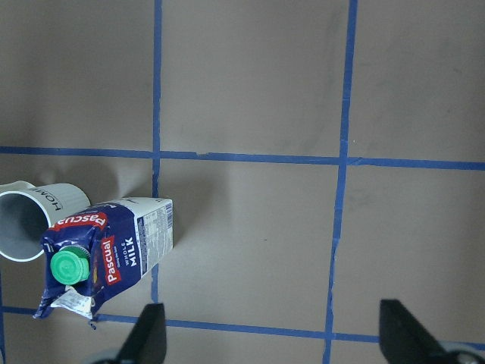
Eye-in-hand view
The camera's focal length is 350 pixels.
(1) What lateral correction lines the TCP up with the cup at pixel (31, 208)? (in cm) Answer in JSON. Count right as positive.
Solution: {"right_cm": -29.6}
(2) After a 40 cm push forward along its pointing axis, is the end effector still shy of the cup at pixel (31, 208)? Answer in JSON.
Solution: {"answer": false}
